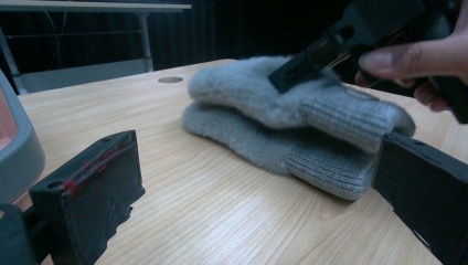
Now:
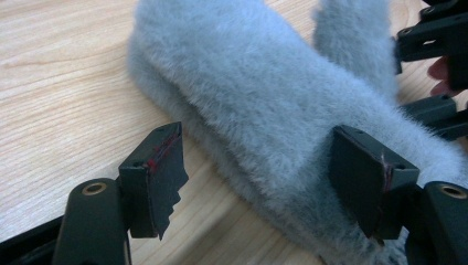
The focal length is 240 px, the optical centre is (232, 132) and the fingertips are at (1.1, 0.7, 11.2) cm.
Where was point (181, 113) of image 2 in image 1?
[213, 128]
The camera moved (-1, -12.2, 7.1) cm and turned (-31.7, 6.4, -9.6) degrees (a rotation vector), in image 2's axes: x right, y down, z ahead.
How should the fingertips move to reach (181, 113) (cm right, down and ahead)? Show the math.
Same point in image 1: (213, 128)
Lens distortion: small
Without the rotation = (213, 128) rotated by (31.7, -6.4, 9.6) degrees = (193, -30)
Shift in y = -30 - 113 = -143 px
Pixels from centre = -30 - 132 = -162 px
Depth = (focal length * move down - pixels from centre * move ahead) / shift = (240 * (-12.2) - (-162) * 7.1) / (-143) = (-2928 - (-1150.2)) / (-143) = -1777.8 / (-143) = 12.4 cm
Right of the camera = (x - centre x) * depth / focal length = (181 - 232) * 12.4 / 240 = -2.6 cm
Down from the camera = (y - centre y) * depth / focal length = (113 - 132) * 12.4 / 240 = -1.0 cm
From the fingertips = (right, down, depth) - fingertips = (-2.6, -1.0, 12.4) - (1.1, 0.7, 11.2) = (-3.7, -1.7, 1.2) cm
Between the fingers? no
